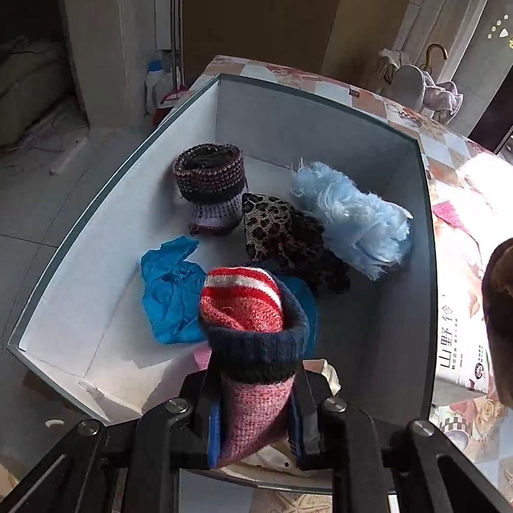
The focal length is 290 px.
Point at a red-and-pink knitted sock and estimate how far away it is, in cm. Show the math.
Location: (254, 321)
Endpoints: (217, 366), (301, 355)
Size in pixels = sqrt((301 - 217)**2 + (366 - 355)**2) = 85 px
Real size ~ 2.6 cm
Distance = focal length * real size / size in pixels = 290 * 2.6 / 85 = 8.9 cm
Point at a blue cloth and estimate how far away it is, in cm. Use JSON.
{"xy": [174, 280], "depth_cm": 21.3}
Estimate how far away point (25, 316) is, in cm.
11.0
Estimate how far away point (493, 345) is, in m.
0.089
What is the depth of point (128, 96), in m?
0.991
